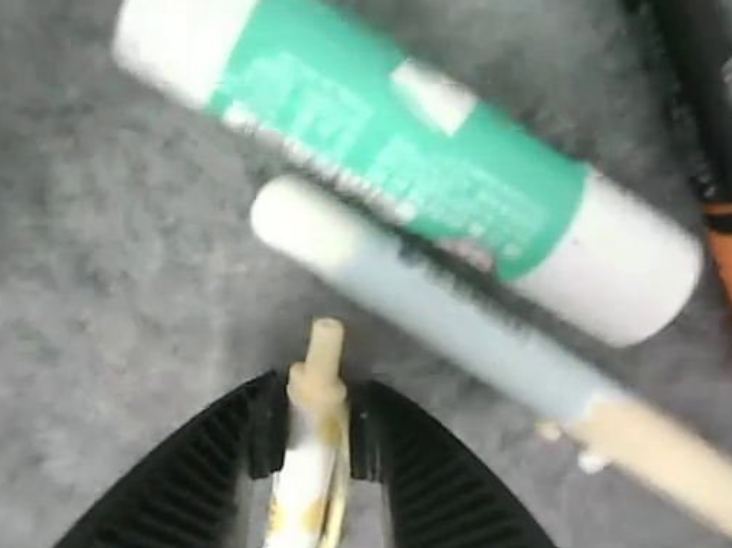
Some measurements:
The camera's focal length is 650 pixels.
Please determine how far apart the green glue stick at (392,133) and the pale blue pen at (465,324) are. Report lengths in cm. The distance is about 3.6 centimetres.
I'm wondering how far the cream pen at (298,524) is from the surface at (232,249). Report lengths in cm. Somewhere around 5.1 centimetres.
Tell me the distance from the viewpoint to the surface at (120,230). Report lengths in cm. Its depth is about 10.8 centimetres.
